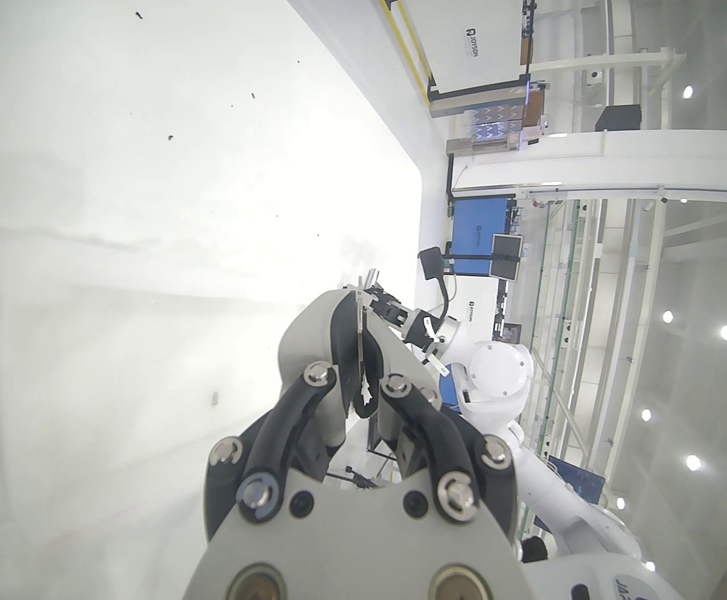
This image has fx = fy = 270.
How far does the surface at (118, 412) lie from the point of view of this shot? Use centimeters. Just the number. 16.6
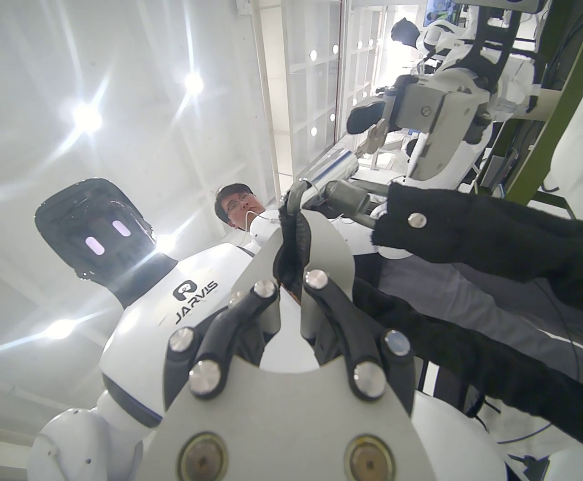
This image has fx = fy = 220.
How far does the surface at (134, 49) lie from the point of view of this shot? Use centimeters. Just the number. 263.6
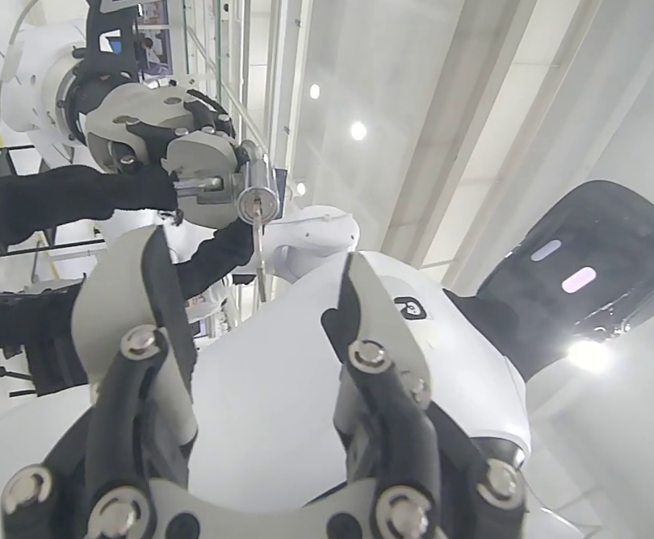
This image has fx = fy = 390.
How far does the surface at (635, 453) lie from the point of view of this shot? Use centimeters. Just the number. 362.2
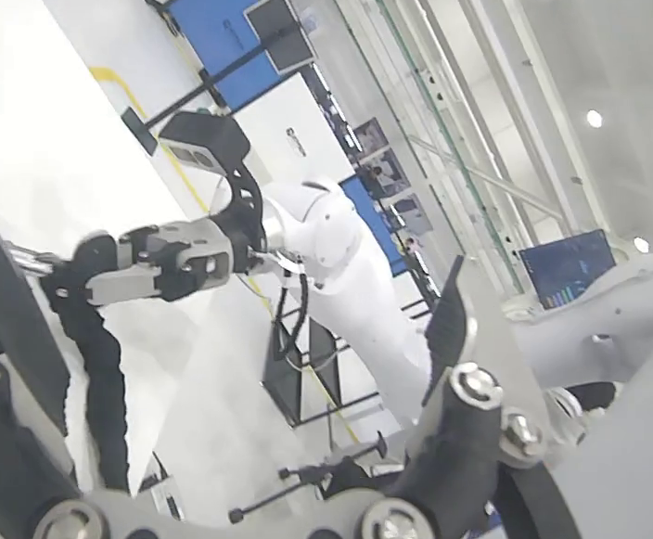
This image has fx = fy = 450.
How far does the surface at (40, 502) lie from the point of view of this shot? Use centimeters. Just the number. 6.2
